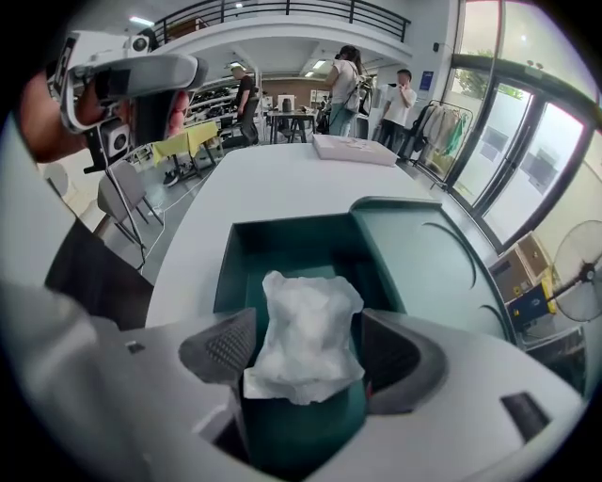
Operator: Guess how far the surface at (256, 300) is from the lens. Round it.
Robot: 0.15 m
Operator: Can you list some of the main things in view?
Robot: Green box and lid, crumpled white bundle, white table, people, clothes rack, glass doors, fan
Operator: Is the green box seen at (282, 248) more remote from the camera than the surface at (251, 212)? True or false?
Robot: false
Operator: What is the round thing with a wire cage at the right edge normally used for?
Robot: It is a fan, used to blow air and keep people cool.
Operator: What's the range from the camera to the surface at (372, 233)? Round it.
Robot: 0.12 m
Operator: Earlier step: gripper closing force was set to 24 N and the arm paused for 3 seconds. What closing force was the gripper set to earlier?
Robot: 24 N
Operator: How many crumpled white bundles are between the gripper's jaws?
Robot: There is one crumpled white bundle between the jaws.
